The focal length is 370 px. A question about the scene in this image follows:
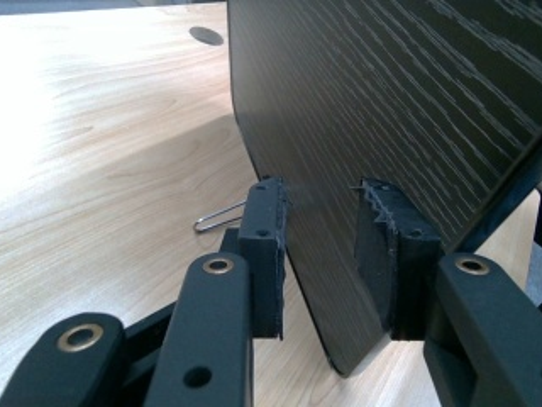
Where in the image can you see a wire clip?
(217, 219)

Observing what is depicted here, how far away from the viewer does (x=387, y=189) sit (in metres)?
0.107

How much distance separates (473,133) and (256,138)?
25.2 cm

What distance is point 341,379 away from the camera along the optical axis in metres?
0.253

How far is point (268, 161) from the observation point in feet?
1.015

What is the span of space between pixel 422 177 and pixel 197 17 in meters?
0.547

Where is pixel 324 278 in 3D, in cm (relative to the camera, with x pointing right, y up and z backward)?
(3.4, -4.8, -23.4)

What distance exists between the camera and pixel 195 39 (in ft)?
1.653

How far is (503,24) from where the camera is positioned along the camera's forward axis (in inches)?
3.12

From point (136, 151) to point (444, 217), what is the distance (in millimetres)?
292

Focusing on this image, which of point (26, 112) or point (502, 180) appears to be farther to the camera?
point (26, 112)

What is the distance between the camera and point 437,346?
0.074 metres

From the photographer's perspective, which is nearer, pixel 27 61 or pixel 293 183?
pixel 293 183

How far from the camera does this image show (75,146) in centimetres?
30.9

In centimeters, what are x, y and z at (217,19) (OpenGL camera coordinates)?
(-8.2, 28.5, -57.1)

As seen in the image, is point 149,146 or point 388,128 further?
point 149,146

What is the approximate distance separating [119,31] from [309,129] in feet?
1.183

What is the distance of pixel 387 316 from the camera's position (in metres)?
0.086
